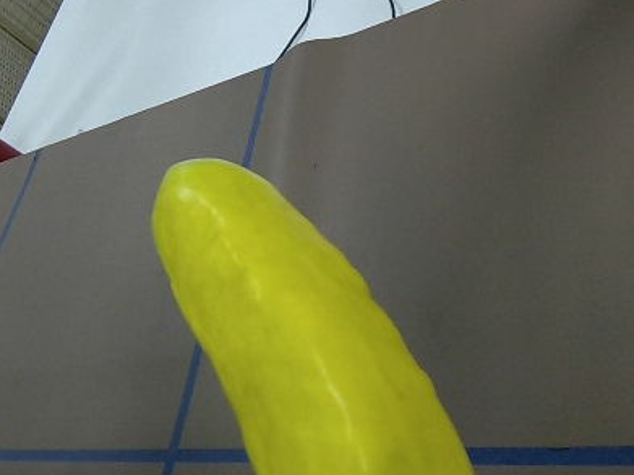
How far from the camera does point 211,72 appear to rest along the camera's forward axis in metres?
1.056

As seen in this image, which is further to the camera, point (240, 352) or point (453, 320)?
point (453, 320)

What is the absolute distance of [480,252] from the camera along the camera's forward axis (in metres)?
0.508

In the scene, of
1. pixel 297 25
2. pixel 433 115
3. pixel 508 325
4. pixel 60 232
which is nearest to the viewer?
pixel 508 325

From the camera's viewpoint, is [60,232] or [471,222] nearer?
[471,222]

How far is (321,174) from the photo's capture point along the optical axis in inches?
25.29

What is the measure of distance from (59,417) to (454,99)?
1.487ft

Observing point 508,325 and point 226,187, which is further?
point 508,325

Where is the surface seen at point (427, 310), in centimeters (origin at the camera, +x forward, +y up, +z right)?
(51.2, -5.0, 7.5)

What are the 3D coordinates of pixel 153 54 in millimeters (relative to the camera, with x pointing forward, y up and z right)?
(1186, 293, -261)

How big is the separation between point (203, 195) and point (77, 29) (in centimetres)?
137.0

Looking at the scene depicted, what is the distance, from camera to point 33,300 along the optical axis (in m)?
0.823

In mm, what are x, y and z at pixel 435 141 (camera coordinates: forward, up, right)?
(581, 75, 93)

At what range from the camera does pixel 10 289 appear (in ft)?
2.841

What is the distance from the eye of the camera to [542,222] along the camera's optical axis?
490 mm

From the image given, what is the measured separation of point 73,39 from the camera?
55.53 inches

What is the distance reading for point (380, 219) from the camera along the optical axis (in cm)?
57.7

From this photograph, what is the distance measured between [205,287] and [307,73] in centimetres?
57.8

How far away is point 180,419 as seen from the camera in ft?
1.979

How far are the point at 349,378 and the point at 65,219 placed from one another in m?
0.784

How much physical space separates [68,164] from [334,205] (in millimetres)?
455

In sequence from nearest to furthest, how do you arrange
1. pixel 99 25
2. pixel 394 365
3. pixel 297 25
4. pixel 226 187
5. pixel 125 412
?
pixel 394 365
pixel 226 187
pixel 125 412
pixel 297 25
pixel 99 25

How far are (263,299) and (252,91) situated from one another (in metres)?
0.634
